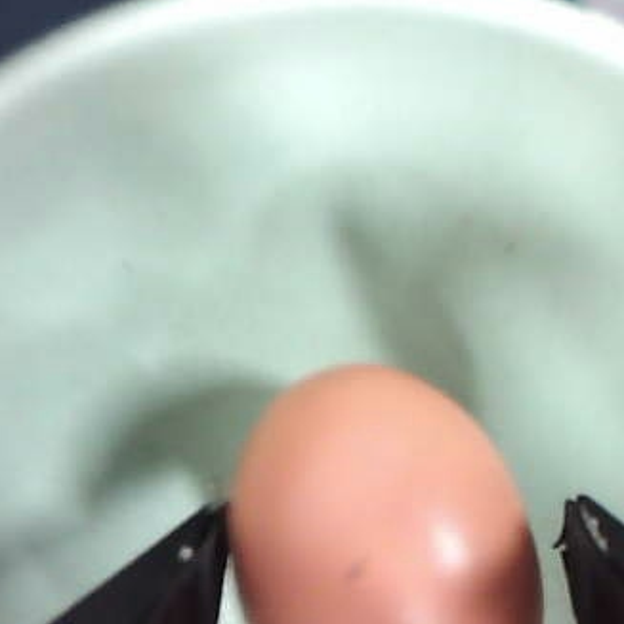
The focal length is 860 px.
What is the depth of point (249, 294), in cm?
13.6
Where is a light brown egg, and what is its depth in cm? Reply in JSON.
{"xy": [388, 565], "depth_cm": 9.9}
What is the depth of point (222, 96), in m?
0.10
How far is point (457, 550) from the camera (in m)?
0.10
